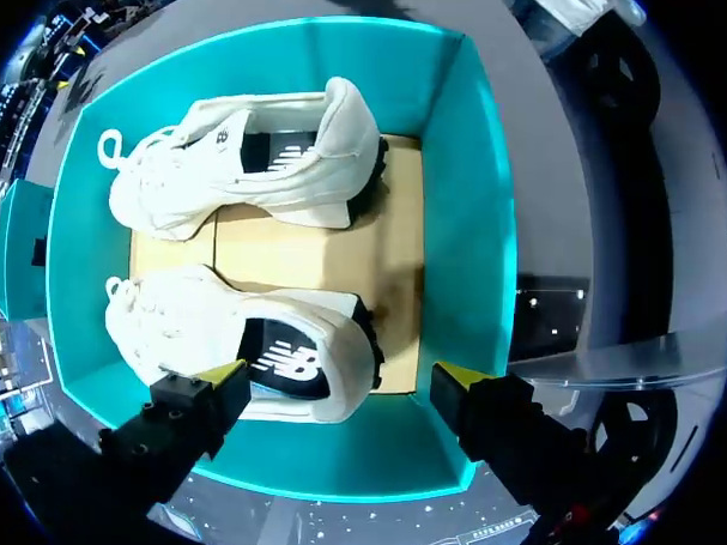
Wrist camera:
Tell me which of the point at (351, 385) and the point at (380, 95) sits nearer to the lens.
Of the point at (351, 385) and the point at (380, 95), the lower depth value goes to the point at (351, 385).
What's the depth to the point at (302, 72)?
Looking through the camera, the point at (302, 72) is about 147 mm away.
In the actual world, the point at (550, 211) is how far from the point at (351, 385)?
The real-world distance between the point at (550, 211) and the point at (351, 385) is approximately 313 mm.
